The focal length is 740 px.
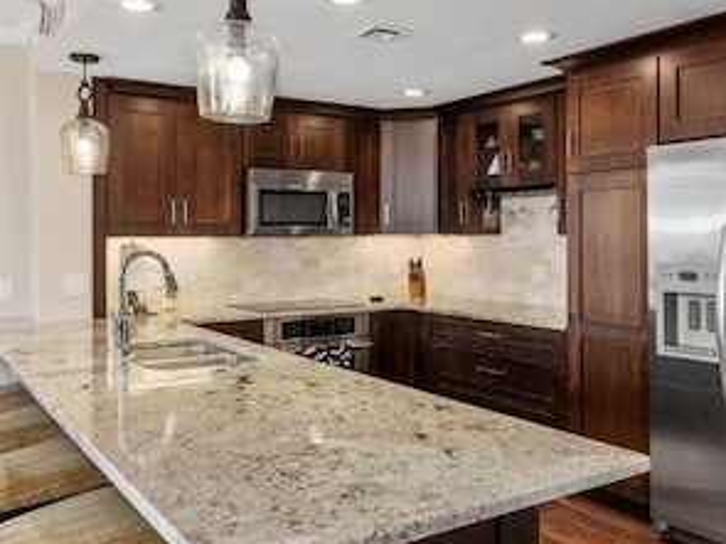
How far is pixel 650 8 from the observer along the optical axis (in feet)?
9.40

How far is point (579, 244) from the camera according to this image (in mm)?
3643

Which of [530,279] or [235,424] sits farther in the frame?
[530,279]

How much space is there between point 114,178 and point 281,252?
1337 mm

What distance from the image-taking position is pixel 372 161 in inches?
200

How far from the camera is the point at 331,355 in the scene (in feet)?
14.6

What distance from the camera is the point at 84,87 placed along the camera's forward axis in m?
3.72

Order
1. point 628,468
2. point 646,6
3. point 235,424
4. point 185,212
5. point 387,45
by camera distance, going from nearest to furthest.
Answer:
point 628,468, point 235,424, point 646,6, point 387,45, point 185,212

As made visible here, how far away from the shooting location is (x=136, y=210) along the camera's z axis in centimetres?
419

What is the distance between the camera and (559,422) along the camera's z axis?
12.7ft

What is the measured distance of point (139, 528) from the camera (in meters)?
1.71

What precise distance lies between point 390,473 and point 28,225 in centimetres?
328

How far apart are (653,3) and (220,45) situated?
1825 mm

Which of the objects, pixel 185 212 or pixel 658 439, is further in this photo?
pixel 185 212

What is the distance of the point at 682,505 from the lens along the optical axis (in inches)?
124

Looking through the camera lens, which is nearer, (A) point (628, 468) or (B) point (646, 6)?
(A) point (628, 468)

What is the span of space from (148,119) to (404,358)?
2.12 metres

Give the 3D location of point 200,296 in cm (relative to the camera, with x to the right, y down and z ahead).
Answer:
(-104, 15, 474)

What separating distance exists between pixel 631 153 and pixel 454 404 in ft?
6.32

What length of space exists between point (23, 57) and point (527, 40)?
2.70 metres

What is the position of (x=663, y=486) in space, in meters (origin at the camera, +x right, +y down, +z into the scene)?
(1.28, 0.91, 3.22)

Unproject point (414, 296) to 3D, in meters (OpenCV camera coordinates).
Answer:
(0.36, 0.16, 5.20)

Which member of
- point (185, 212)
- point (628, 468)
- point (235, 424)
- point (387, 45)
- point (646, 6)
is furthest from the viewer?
point (185, 212)
